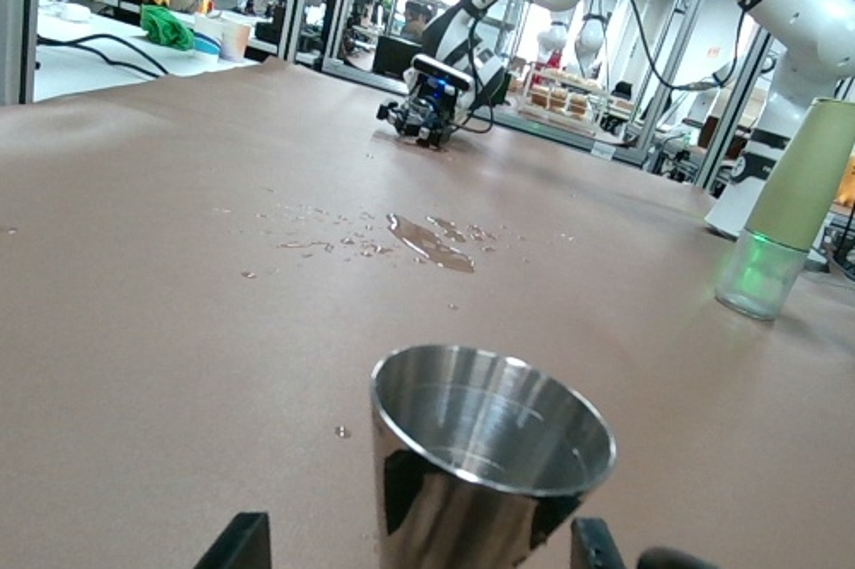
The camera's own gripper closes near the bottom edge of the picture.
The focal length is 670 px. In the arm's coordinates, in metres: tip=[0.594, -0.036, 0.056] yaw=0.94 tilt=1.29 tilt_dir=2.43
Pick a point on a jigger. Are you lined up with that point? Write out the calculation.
Jigger: at (488, 450)
Going straight down, the gripper lands at: (420, 561)
Gap right in the picture: about 0.006 m
Gap up in the picture: about -0.008 m, after correcting for the viewing angle (in raw pixels, the point is above the landing spot)
Picture right, in the arm's axes = (cos(yaw), sin(yaw)) = (cos(0.94), sin(0.94)) = (0.590, 0.808)
Picture up, in the arm's axes = (-sin(yaw), cos(yaw)) = (-0.808, 0.590)
Move = gap right * picture right + gap up * picture up = 0.006 * (0.590, 0.808) + (-0.008) * (-0.808, 0.590) = (0.010, 0.000) m
Target = tip + move = (0.594, -0.036) + (0.010, 0.000) = (0.604, -0.036) m
Length of the move = sqrt(0.010^2 + 0.000^2) = 0.010 m
Lined up (within 0.02 m)? 0.010 < 0.02, so yes
